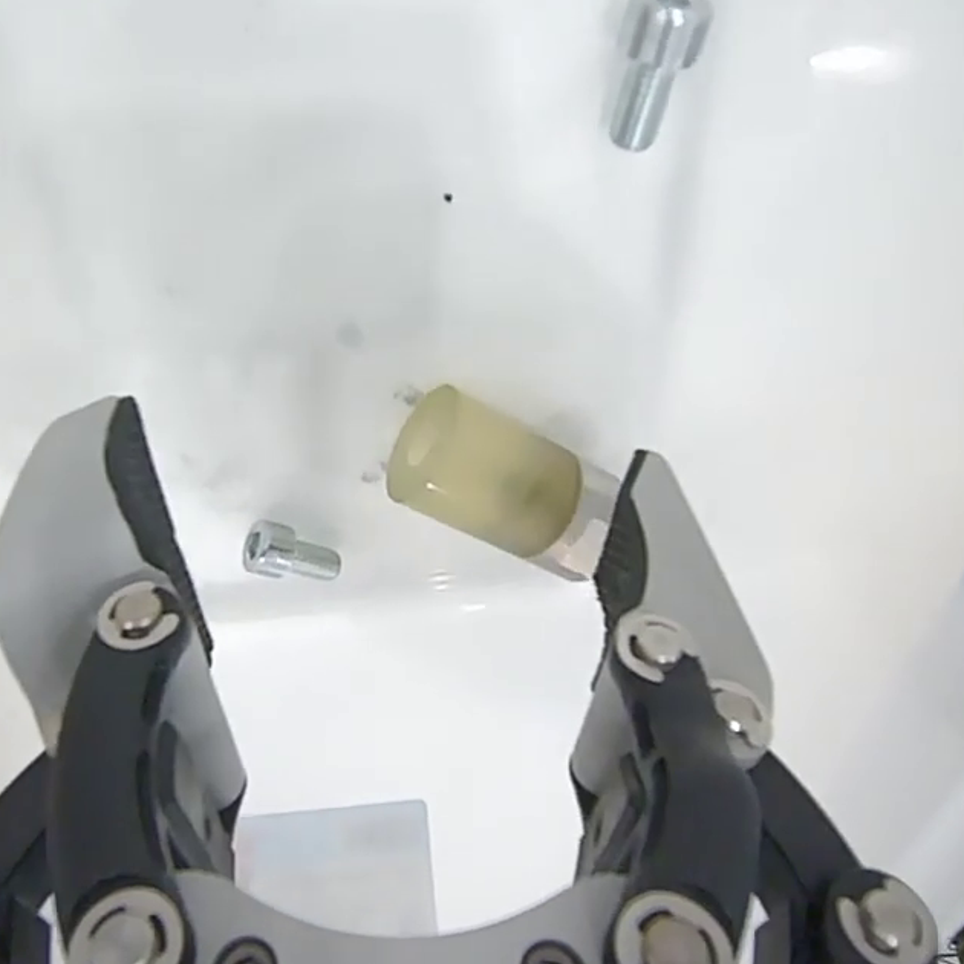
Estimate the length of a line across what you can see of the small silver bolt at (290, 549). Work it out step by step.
Actual size ≈ 2.2 cm
Endpoints: (244, 547), (337, 553)
Size in pixels = √((337 - 244)² + (553 - 547)²) = 93 px
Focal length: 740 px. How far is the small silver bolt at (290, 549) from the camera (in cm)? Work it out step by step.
Distance from the camera = focal length × actual size / size in pixels = 740 × 2.2 / 93 = 17.5 cm
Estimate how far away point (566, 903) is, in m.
0.064
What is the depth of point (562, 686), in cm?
21.0
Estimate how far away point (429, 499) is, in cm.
13.7
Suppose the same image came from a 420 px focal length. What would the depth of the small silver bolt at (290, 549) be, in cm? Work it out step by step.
Distance from the camera = focal length × actual size / size in pixels = 420 × 2.2 / 93 = 9.9 cm
